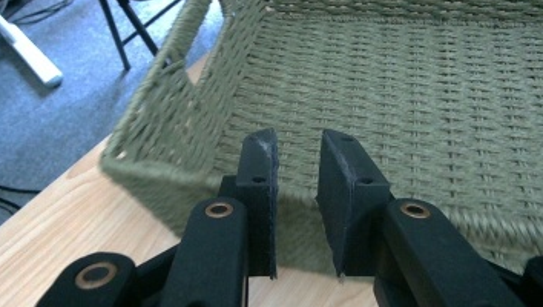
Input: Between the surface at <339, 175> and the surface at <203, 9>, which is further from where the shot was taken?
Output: the surface at <203, 9>
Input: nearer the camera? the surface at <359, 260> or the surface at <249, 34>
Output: the surface at <359, 260>
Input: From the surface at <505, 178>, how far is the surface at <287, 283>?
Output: around 17.8 cm
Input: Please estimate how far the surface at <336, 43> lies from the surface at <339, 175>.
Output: around 27.3 cm
